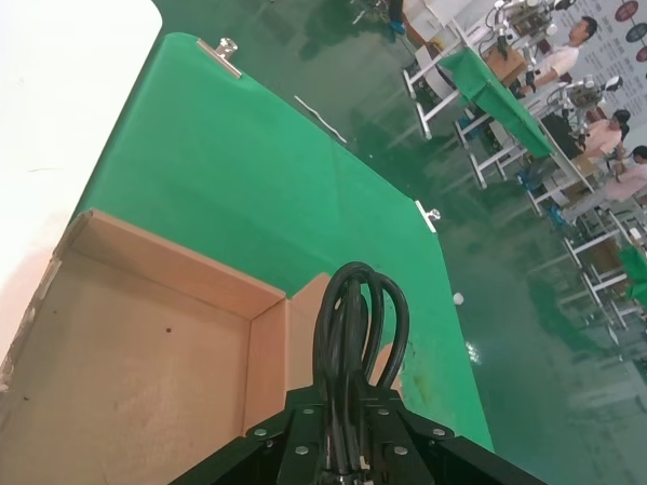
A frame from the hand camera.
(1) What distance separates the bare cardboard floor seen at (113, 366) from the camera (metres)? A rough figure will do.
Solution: 0.3 m
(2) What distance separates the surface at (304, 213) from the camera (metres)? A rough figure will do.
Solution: 0.5 m
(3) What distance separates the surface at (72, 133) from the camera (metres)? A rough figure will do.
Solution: 0.4 m
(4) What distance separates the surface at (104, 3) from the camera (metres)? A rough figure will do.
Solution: 0.5 m
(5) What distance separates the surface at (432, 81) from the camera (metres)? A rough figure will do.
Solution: 4.1 m
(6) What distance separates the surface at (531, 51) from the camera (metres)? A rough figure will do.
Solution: 4.2 m
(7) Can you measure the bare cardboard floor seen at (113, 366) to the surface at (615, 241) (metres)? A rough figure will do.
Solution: 5.2 m
